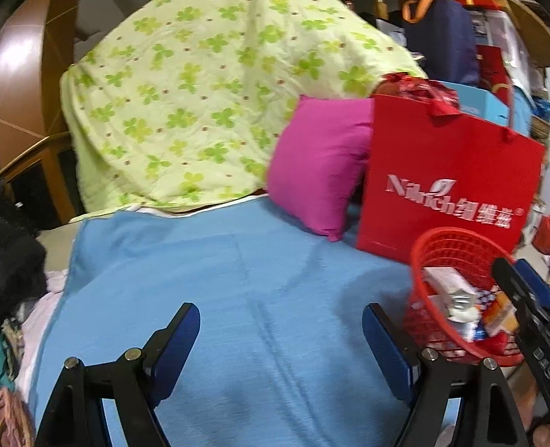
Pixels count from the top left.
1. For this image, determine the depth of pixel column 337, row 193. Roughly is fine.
0.52 m
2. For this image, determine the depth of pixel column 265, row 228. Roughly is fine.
0.62 m
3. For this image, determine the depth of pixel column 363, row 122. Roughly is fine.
0.47 m
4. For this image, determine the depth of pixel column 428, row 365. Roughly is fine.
0.06 m
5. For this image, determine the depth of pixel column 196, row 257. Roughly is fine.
0.53 m
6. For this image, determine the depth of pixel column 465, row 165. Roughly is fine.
0.26 m
